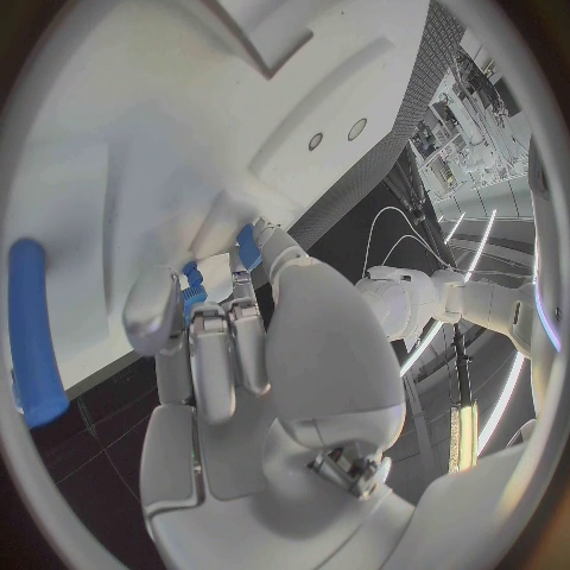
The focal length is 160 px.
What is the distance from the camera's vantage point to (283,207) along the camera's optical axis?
16.0 cm

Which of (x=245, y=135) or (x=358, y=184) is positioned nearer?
(x=245, y=135)

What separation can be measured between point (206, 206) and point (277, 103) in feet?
0.204

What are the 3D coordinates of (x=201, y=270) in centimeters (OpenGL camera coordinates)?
(-8.1, 1.2, -15.5)

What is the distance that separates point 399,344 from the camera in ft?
3.179

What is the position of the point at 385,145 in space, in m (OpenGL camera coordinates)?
(0.188, 0.198, -0.207)

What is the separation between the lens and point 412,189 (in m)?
0.485

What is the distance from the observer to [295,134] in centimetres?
7.7

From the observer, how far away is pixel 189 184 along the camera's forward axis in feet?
0.221

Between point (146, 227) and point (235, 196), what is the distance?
5.6 centimetres

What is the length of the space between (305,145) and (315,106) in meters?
0.025

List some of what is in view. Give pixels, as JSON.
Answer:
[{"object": "blue cylinder", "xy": [31, 334]}]

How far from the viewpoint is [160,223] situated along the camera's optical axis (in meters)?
0.071

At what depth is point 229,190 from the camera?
9.1cm

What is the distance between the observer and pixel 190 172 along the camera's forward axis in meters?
0.062

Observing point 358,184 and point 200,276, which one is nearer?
point 200,276

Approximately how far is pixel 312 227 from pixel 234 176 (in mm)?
326

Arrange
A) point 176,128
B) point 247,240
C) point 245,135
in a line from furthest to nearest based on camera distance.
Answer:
1. point 247,240
2. point 245,135
3. point 176,128
